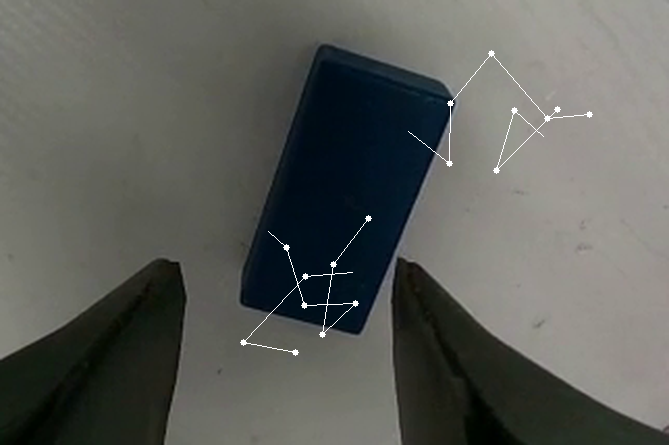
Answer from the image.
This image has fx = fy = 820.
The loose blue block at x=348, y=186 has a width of 3.1 centimetres.
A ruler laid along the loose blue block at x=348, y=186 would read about 6.1 centimetres.
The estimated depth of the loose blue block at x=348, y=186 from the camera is 17.5 centimetres.
